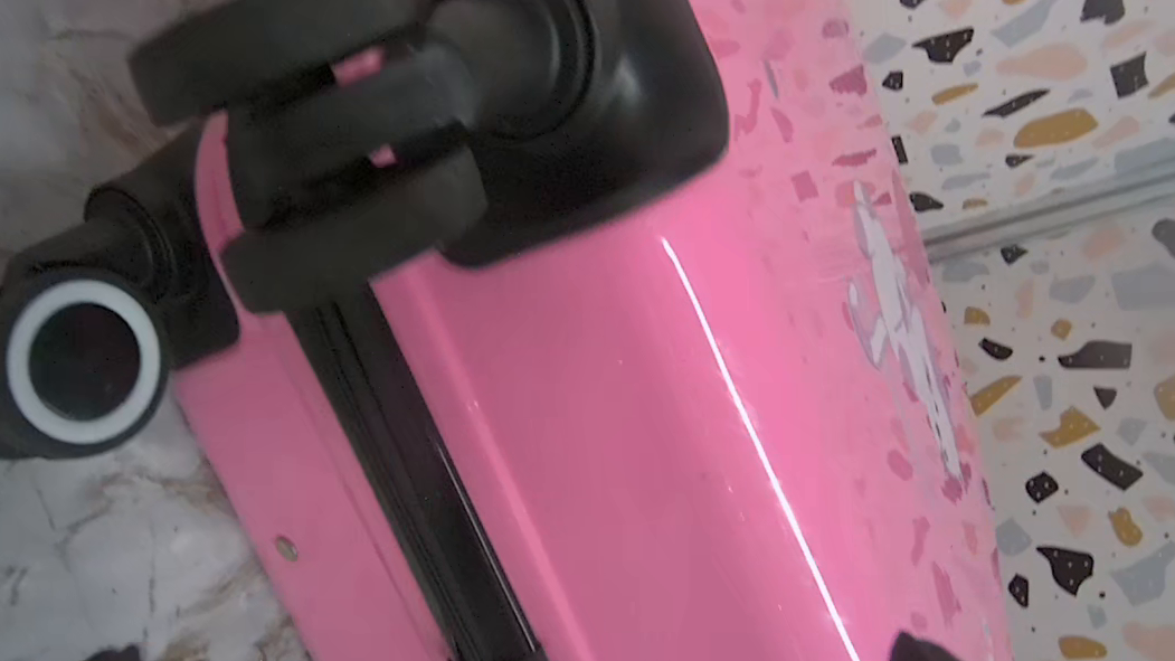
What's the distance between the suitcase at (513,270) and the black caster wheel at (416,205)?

I get 6.1 cm.

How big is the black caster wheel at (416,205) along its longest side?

Probably 5.1 cm.

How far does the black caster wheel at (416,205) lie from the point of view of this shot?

Somewhere near 14.0 cm.

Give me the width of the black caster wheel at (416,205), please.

Close to 1.7 cm.

